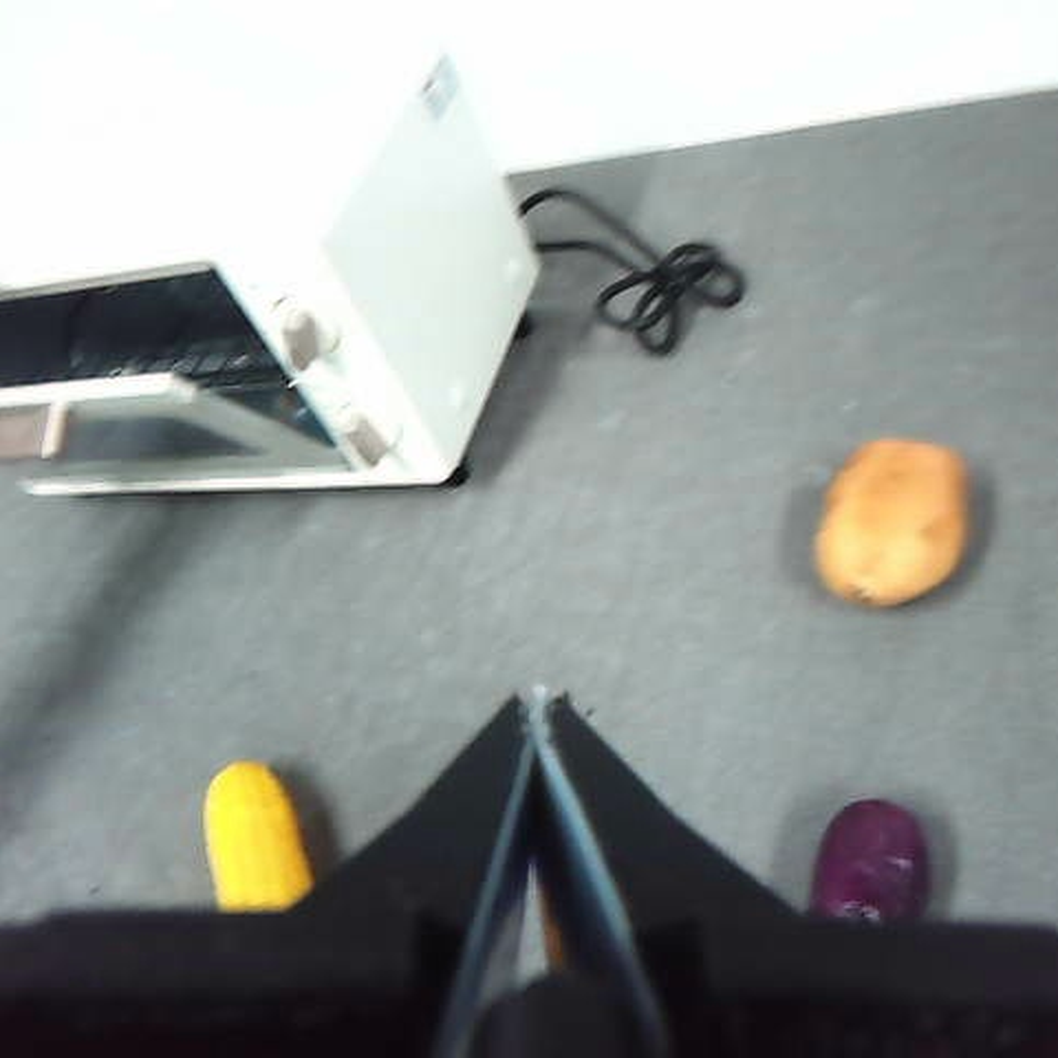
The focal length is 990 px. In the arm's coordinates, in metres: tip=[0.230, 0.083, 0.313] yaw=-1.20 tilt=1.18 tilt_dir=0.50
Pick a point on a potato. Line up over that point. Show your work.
Potato: at (889, 521)
Going straight down, the gripper lands: below the image
Error right in the image ≈ 0.093 m
Error up in the image ≈ 0.246 m
Image right, in the arm's axes = (cos(yaw), sin(yaw)) = (cos(-1.20), sin(-1.20)) = (0.362, -0.932)
Image up, in the arm's axes = (-sin(yaw), cos(yaw)) = (0.932, 0.362)
Move = error right × image right + error up × image up = 0.093 × (0.362, -0.932) + 0.246 × (0.932, 0.362) = (0.263, 0.002) m
Goal = tip + move = (0.230, 0.083) + (0.263, 0.002) = (0.493, 0.085) m
Distance to move = √(0.263² + 0.002²) = 0.263 m
Lined up before moving (within 0.02 m)? 0.263 ≥ 0.02, so no
